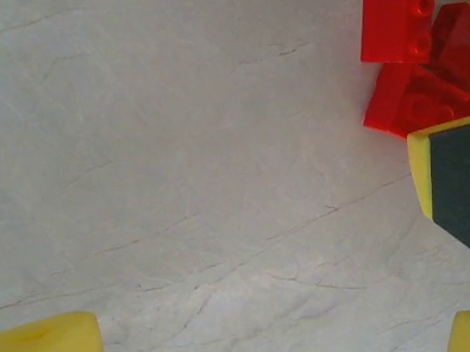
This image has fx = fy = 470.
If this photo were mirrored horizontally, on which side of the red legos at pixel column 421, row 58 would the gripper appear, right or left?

right

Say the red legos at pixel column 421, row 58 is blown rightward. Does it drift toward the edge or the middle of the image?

the edge

